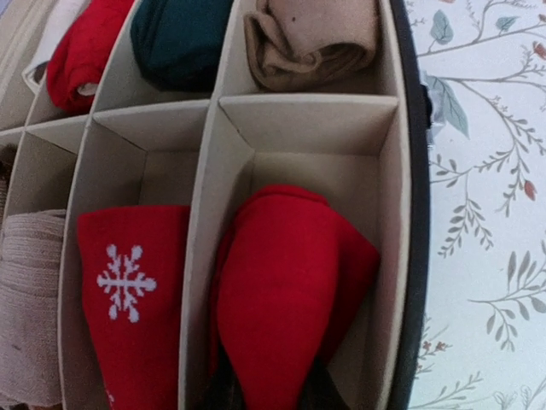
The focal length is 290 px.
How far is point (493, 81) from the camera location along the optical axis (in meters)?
0.12

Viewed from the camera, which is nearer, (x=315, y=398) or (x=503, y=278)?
(x=315, y=398)

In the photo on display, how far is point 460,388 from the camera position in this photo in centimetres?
9.4

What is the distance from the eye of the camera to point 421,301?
0.213 ft

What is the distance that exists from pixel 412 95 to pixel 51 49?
199mm

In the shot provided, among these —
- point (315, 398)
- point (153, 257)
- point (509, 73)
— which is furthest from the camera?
point (509, 73)

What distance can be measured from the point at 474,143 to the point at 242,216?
0.374 feet

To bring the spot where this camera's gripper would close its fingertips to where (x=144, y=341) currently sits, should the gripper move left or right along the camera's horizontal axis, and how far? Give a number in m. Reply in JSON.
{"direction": "left", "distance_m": 0.040}

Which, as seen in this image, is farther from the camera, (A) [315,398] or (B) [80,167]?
(B) [80,167]

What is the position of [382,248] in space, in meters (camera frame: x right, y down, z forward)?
(0.039, 0.016, 0.096)

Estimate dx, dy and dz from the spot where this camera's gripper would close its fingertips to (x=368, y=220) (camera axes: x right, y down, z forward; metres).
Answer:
(0.040, -0.044, 0.022)

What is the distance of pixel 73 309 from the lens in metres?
0.09

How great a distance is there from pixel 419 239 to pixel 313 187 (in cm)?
6.0

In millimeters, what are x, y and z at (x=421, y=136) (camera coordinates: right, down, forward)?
(42, -18, 73)

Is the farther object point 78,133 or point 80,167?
point 78,133

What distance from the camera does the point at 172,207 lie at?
3.62 inches

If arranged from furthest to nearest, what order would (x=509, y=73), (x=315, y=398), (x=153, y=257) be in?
1. (x=509, y=73)
2. (x=153, y=257)
3. (x=315, y=398)

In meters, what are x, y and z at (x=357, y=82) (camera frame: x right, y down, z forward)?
(0.042, -0.057, 0.128)

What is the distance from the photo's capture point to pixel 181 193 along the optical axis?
13.4 cm

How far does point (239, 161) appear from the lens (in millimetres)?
111

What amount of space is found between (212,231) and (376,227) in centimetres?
6.6

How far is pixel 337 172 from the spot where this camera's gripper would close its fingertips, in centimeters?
7.6

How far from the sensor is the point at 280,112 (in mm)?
93

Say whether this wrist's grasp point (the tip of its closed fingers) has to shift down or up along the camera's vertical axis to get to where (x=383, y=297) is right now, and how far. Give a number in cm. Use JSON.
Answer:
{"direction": "up", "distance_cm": 2.1}

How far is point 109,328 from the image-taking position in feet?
0.26

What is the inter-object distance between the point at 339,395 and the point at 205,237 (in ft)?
0.20
